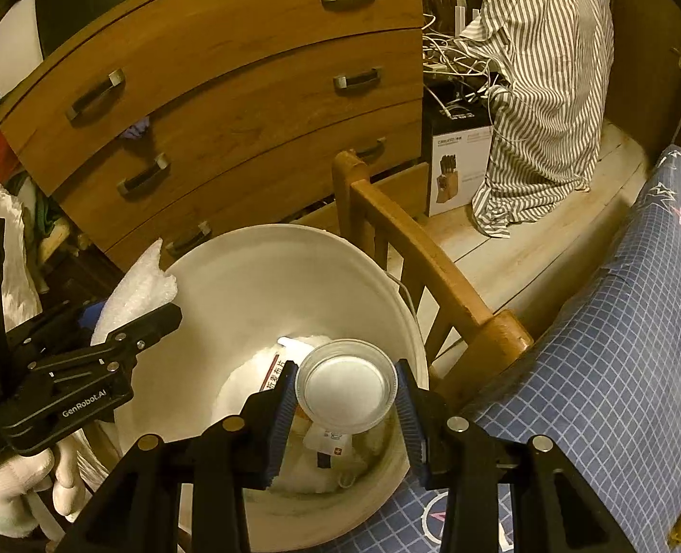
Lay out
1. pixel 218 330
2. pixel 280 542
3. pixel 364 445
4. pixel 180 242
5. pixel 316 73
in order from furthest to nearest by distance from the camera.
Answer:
pixel 180 242
pixel 316 73
pixel 218 330
pixel 364 445
pixel 280 542

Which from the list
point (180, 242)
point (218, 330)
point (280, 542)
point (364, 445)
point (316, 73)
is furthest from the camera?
point (180, 242)

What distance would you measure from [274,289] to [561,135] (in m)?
1.062

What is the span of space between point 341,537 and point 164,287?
0.625 ft

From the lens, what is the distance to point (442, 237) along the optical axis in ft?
2.768

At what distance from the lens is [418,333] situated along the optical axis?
16.4cm

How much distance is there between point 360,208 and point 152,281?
19.3 centimetres

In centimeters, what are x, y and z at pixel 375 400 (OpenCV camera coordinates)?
(1.3, 4.7, 10.5)

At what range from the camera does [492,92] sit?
582 mm

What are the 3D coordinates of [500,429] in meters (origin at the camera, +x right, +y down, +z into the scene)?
(0.107, 0.101, 0.157)

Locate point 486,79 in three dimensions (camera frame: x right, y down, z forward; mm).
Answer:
(382, -534, 587)

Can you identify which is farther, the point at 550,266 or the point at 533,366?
the point at 550,266

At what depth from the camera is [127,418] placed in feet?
0.528

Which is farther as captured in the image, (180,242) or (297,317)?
(180,242)

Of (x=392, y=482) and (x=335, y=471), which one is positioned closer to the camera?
(x=392, y=482)

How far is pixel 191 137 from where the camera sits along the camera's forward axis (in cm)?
40.0

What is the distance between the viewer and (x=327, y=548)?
0.129 metres

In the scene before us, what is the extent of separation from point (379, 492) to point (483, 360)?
0.104 metres

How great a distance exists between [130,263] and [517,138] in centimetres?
103.6

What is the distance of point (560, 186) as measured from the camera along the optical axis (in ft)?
2.808

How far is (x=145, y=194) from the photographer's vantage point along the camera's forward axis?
41.9cm

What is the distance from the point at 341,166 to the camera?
266 mm

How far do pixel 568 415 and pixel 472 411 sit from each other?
3.05 inches
